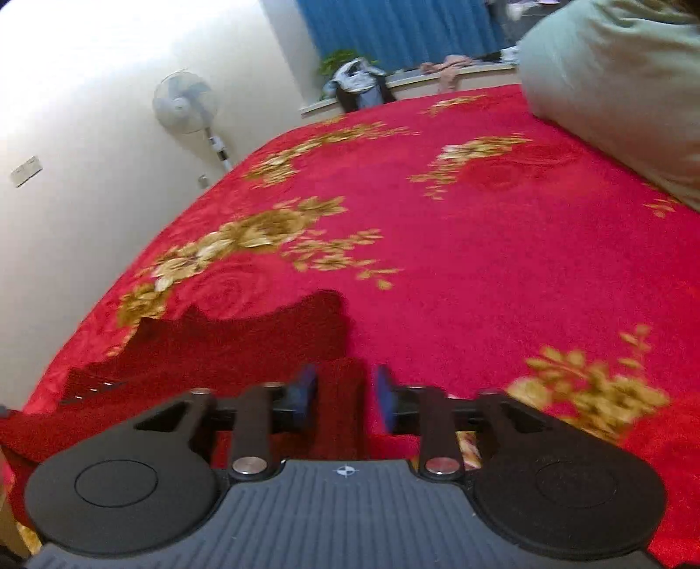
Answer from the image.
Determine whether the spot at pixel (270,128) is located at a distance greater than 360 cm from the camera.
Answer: No.
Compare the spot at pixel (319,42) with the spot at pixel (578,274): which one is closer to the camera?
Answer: The spot at pixel (578,274).
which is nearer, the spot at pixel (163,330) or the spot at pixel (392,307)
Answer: The spot at pixel (392,307).
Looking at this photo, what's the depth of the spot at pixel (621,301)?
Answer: 22.3 cm.
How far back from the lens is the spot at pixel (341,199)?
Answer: 57.2 cm.
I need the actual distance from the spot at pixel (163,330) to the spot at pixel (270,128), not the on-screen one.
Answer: 186.4 cm.
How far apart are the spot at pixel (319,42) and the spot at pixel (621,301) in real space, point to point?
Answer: 258.1 cm.
